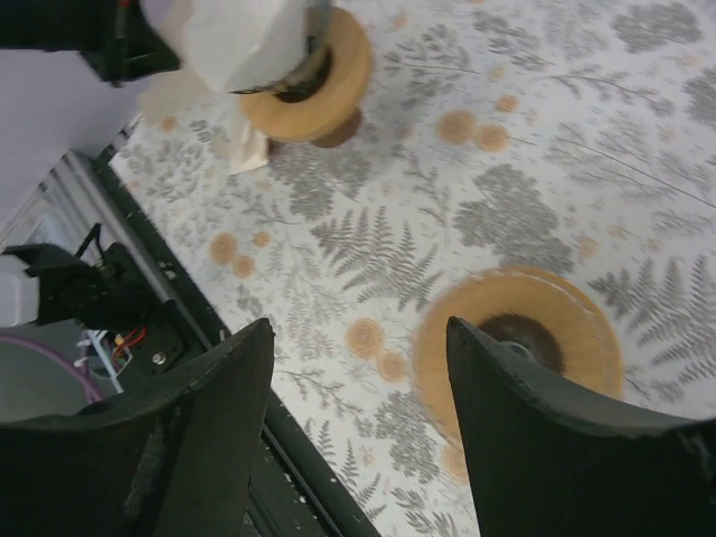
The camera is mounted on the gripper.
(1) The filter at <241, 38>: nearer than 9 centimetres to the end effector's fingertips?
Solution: No
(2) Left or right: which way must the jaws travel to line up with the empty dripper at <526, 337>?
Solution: Right
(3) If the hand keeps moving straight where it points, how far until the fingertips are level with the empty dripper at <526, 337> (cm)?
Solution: 5.9 centimetres
